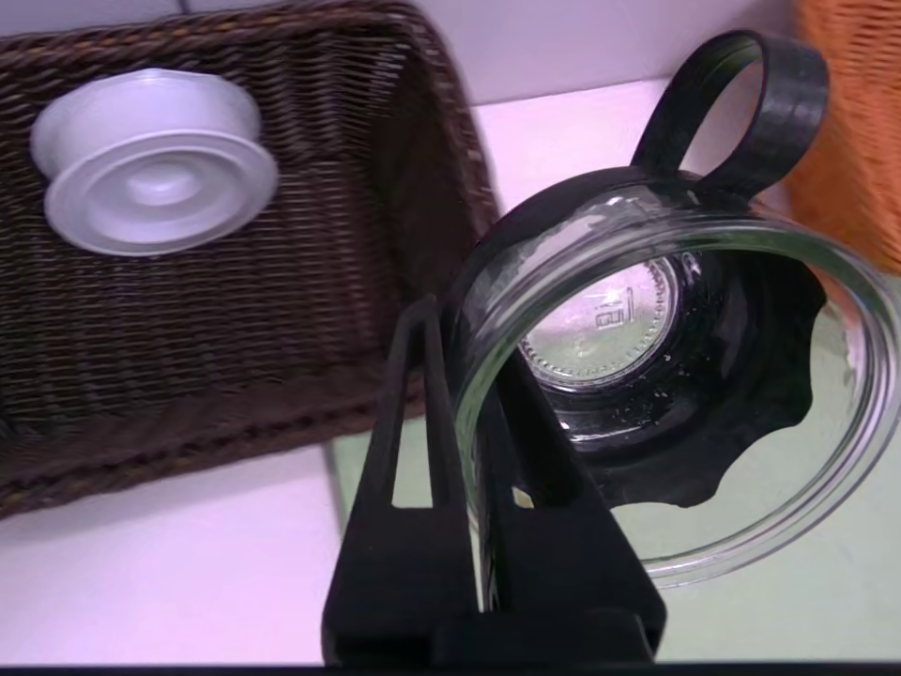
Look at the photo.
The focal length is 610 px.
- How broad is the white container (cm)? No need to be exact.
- approx. 9 cm
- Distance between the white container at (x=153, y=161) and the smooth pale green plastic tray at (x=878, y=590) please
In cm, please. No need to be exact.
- approx. 45 cm
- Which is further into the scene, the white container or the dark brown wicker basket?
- the dark brown wicker basket
